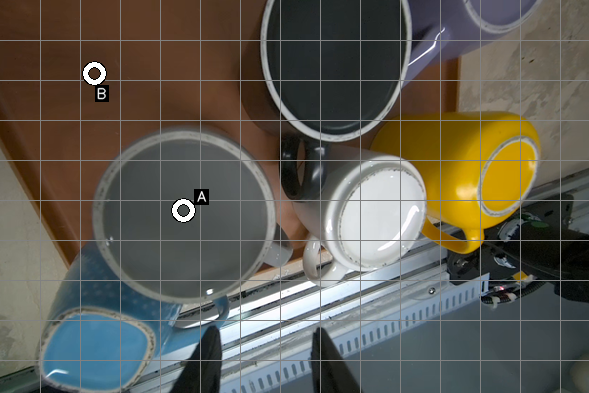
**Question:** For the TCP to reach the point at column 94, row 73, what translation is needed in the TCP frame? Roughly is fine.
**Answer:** left by 13 centimetres, up by 9 centimetres, forward by 13 centimetres

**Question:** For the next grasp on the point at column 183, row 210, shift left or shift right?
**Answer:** left

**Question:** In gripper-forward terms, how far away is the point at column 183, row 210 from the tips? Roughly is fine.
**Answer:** 3 centimetres

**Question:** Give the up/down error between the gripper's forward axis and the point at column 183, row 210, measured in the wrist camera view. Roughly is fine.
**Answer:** up by 4 centimetres

